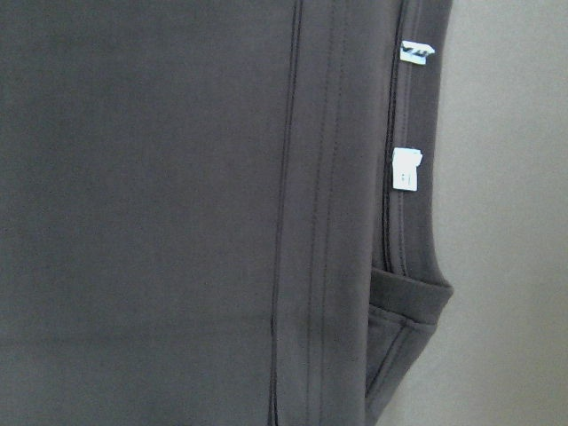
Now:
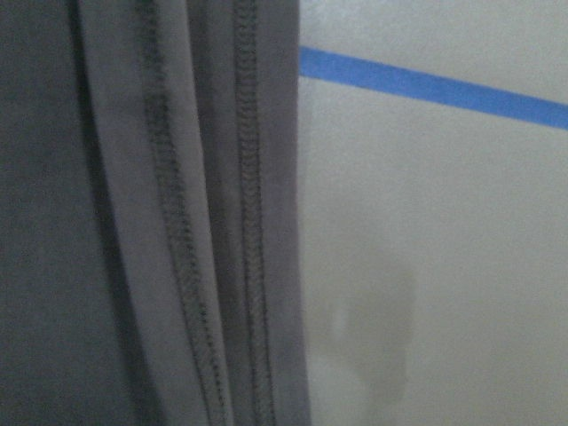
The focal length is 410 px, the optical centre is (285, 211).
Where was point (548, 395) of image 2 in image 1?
out of view
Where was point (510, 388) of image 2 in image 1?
out of view
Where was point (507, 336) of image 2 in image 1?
out of view
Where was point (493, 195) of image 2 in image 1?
out of view
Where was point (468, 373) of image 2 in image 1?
out of view
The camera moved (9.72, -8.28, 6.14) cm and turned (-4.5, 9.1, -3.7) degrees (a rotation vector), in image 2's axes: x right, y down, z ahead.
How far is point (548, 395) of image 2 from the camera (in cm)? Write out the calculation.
In image 1: out of view, so can't triangulate
Estimated depth ~ 18.6 cm
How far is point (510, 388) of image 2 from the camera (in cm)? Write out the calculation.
In image 1: out of view, so can't triangulate
Estimated depth ~ 18.0 cm
